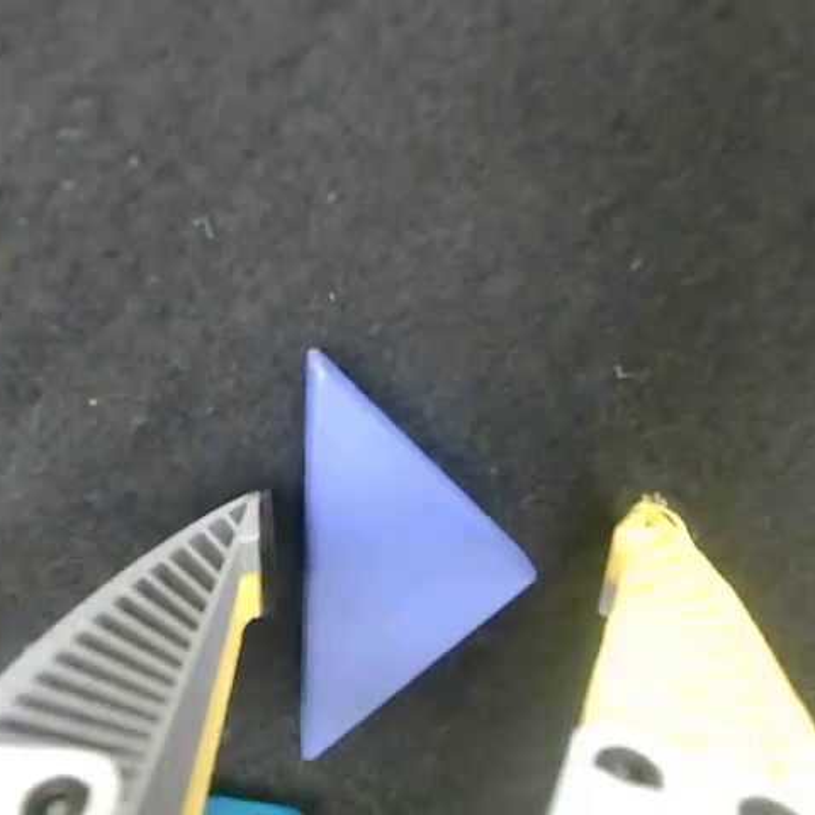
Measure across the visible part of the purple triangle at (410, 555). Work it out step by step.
Actual size ≈ 3.4 cm
Opposite edges: (304, 554), (526, 557)
Size in the image = √((526 - 304)² + (557 - 554)²) = 222 px
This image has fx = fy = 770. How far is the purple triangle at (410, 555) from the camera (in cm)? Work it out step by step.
Distance from the camera = focal length · actual size / size in the image = 770 · 3.4 / 222 = 11.8 cm
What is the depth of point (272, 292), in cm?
10.8
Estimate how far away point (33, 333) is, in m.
0.106
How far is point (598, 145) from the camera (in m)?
0.107
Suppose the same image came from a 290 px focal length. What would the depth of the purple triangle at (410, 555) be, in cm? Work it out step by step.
Distance from the camera = focal length · actual size / size in the image = 290 · 3.4 / 222 = 4.4 cm
